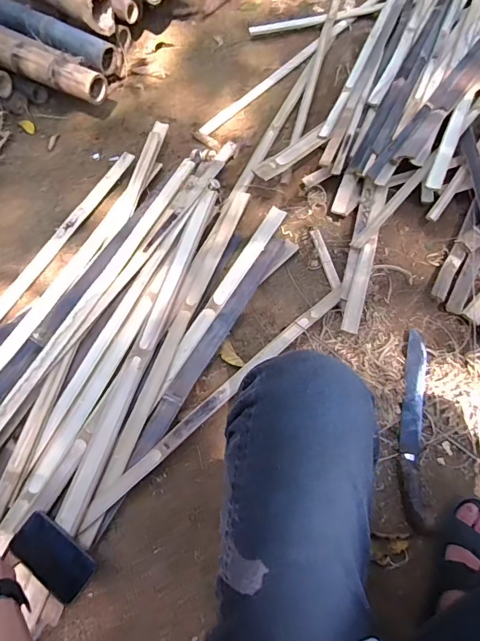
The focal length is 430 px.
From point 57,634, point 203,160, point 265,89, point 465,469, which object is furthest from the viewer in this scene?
point 265,89

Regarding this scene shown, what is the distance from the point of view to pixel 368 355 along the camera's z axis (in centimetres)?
82.9

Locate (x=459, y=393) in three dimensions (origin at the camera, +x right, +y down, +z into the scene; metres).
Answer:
(0.420, 0.139, 0.822)

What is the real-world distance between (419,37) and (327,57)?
24.6 cm

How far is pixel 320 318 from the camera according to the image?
0.892 metres

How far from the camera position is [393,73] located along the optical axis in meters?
1.099

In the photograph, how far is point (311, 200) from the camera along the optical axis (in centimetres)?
99.0

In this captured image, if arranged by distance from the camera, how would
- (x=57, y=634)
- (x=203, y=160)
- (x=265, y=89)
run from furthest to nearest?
(x=265, y=89), (x=203, y=160), (x=57, y=634)

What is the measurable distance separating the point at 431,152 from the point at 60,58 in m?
0.937

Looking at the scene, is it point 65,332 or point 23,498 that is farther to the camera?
point 65,332

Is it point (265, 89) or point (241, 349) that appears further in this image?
point (265, 89)

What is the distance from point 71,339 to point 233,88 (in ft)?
2.664

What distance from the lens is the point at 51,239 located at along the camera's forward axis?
0.979 m

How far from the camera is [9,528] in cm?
73.5

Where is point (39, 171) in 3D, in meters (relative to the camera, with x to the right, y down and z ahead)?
(-0.508, -0.377, 1.087)

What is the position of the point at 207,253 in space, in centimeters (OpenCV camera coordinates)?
(-7.1, -14.6, 94.2)

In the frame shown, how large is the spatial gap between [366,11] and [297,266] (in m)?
0.914

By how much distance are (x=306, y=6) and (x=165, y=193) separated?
82.8cm

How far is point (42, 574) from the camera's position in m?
0.693

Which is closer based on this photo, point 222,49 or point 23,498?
point 23,498

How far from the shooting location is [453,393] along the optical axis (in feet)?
2.702

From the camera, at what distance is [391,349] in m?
0.855

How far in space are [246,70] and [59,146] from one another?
553 mm
